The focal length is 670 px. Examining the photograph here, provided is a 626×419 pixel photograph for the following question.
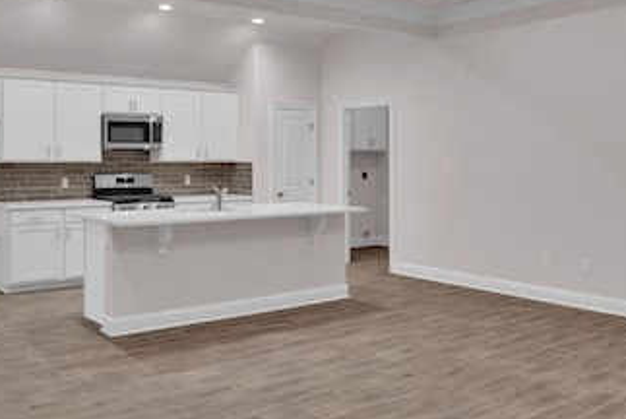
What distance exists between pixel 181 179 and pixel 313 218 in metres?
2.89

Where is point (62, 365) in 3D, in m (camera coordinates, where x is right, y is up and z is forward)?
(-1.65, -1.02, 4.36)

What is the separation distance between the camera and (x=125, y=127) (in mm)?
7466

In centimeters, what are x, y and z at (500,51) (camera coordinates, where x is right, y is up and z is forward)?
(187, 159, 685)

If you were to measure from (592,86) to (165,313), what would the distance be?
420 cm

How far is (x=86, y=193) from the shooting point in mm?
7646

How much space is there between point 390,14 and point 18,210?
4.26 m

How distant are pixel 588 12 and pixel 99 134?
5.06 metres

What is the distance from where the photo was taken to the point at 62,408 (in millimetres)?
3634

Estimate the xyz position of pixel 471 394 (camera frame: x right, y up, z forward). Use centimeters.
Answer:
(90, -105, 402)

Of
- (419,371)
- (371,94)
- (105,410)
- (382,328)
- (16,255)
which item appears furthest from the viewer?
(371,94)

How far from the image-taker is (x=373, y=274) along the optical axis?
26.1 ft

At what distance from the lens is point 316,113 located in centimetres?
902

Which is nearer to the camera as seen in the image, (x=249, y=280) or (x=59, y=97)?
(x=249, y=280)

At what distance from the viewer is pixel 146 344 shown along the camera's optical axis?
4868mm

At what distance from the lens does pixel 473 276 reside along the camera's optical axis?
285 inches

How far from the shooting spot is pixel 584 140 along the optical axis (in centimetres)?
625

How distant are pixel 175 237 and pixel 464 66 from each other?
3.72 m

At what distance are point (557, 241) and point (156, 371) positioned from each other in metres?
4.03

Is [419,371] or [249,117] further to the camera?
[249,117]

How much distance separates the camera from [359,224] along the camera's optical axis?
33.6 feet

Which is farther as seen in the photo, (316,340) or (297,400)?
(316,340)

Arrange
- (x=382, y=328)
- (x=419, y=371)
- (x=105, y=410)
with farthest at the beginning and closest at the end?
1. (x=382, y=328)
2. (x=419, y=371)
3. (x=105, y=410)
